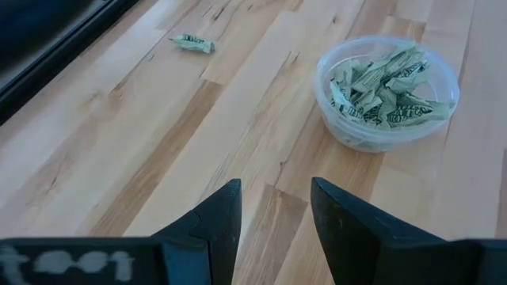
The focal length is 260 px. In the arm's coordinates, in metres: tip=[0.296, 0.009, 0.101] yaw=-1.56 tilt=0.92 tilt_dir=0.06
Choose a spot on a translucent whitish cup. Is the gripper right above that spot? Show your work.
Translucent whitish cup: at (333, 119)
Going straight down, the gripper lands at: (278, 244)
Gap right in the picture ≈ 0.046 m
Gap up in the picture ≈ 0.079 m
Picture right, in the arm's axes = (cos(yaw), sin(yaw)) = (cos(-1.56), sin(-1.56)) = (0.011, -1.000)
Picture up, in the arm's axes = (-sin(yaw), cos(yaw)) = (1.000, 0.011)
Move = gap right * picture right + gap up * picture up = 0.046 * (0.011, -1.000) + 0.079 * (1.000, 0.011) = (0.080, -0.045) m
Target = tip + move = (0.296, 0.009) + (0.080, -0.045) = (0.376, -0.036) m
Distance to move = sqrt(0.080^2 + (-0.045)^2) = 0.092 m
Lined up (within 0.02 m)? 0.092 >= 0.02, so no
